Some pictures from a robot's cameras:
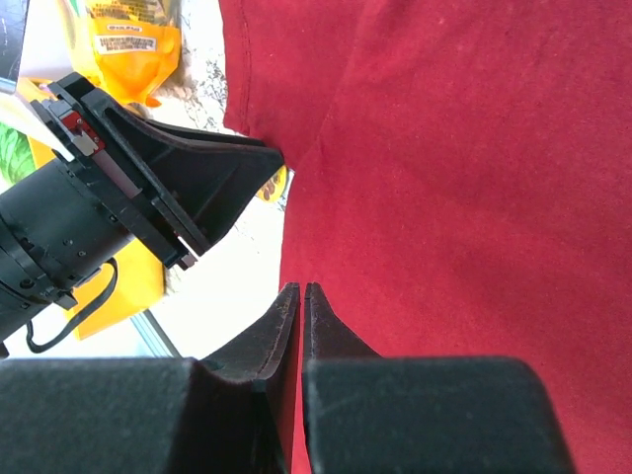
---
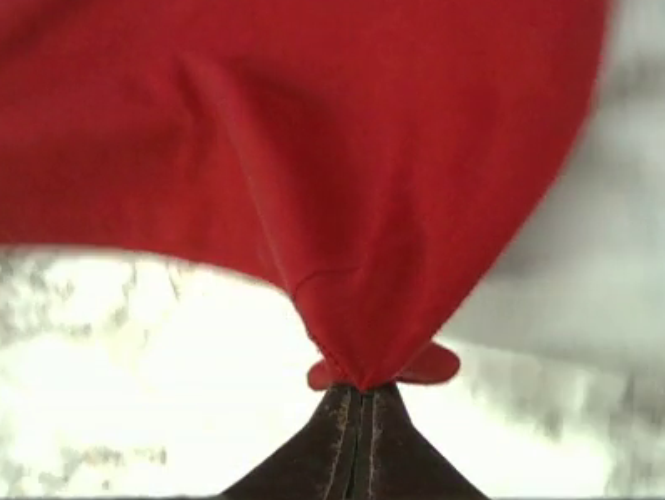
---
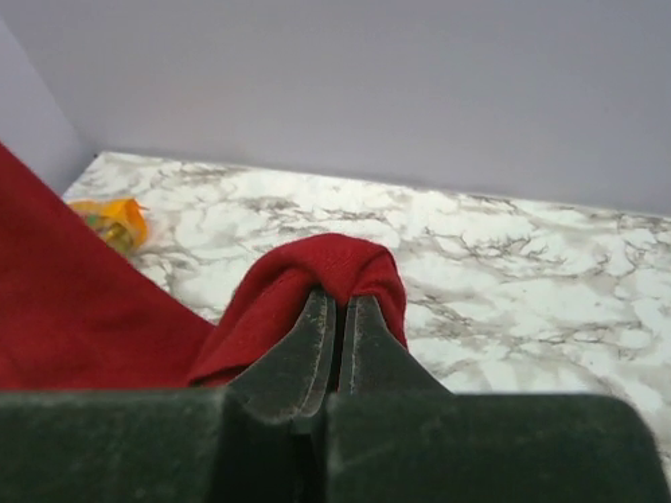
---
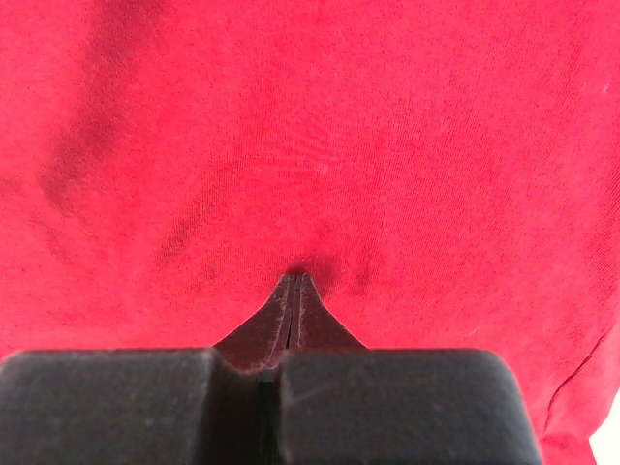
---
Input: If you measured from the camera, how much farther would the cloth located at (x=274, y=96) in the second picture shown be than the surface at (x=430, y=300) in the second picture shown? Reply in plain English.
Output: About 81 millimeters.
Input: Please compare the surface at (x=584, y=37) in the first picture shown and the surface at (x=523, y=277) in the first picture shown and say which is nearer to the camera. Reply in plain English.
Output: Should be the surface at (x=584, y=37) in the first picture shown.
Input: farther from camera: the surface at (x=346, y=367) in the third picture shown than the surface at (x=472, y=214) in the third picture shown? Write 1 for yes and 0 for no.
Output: 0
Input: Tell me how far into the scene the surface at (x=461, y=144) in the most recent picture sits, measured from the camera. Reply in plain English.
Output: 119 millimeters, roughly.
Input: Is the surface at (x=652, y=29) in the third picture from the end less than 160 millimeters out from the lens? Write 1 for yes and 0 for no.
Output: 0
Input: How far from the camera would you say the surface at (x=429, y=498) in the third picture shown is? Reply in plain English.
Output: The surface at (x=429, y=498) in the third picture shown sits about 30 millimeters away.
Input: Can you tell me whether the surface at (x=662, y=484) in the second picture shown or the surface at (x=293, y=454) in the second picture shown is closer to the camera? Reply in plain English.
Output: It's the surface at (x=293, y=454) in the second picture shown.
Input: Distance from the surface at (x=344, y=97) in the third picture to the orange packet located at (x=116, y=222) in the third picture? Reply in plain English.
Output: It comes to 375 millimeters.
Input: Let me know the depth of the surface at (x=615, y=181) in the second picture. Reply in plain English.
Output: Looks like 234 millimeters.
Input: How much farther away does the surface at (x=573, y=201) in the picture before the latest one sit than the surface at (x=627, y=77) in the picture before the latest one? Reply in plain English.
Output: The surface at (x=573, y=201) in the picture before the latest one sits 169 millimeters further back.
